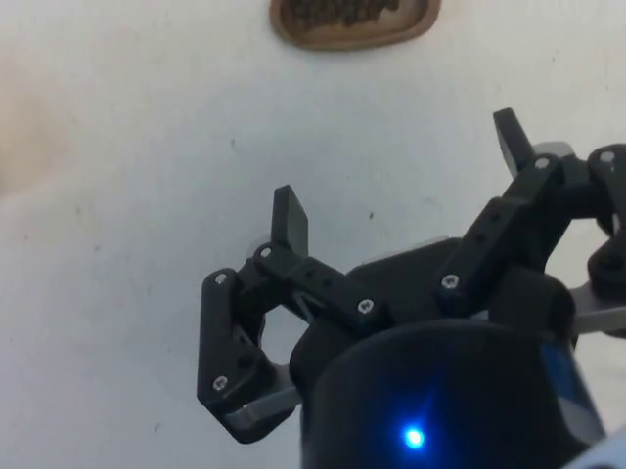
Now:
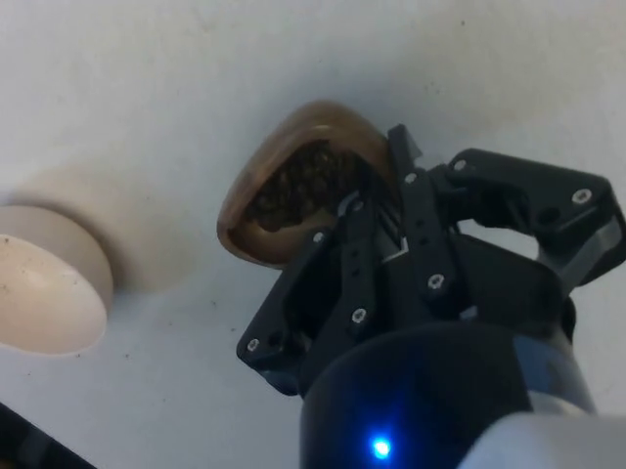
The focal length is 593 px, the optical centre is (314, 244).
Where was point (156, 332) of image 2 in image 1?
[8, 247]
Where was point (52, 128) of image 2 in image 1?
out of view
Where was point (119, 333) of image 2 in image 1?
out of view
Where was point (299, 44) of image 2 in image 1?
out of view
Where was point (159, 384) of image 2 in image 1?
[6, 316]
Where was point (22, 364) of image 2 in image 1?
out of view
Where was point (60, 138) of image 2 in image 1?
out of view
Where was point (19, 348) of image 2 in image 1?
out of view
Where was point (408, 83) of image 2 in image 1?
out of view
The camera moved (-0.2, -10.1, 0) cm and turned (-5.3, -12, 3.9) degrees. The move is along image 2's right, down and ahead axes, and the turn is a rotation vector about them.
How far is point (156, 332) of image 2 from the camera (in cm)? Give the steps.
In image 1: (8, 247)
Lens distortion: small
Without the rotation = (8, 247) rotated by (5.3, 12, -3.9) degrees = (150, 209)
Disparity in y = 209 − 332 = -123 px
Pixels from centre = 209 − 244 = -35 px
Depth = (focal length × move down − pixels from centre × move ahead) / disparity = (593 × (-10.1) − (-35) × 0) / (-123) = (-5989.3 − 0) / (-123) = -5989.3 / (-123) = 48.7 cm
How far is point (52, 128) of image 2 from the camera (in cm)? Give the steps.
In image 1: out of view, so can't triangulate
Estimated depth ≈ 36.2 cm
